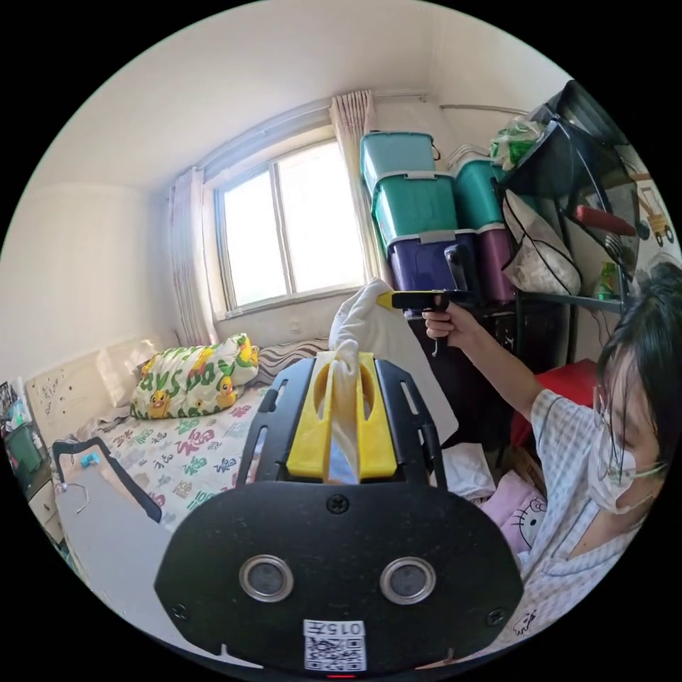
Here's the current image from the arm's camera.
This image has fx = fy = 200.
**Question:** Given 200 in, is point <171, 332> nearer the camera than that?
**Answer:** yes

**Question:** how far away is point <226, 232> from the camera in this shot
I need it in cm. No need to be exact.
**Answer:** 220 cm

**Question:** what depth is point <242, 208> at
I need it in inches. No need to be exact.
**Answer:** 82 in

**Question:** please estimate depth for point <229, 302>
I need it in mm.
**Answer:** 2420 mm

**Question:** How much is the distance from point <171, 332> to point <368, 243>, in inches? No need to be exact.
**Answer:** 117 in

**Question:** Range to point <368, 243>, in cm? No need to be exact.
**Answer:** 147 cm

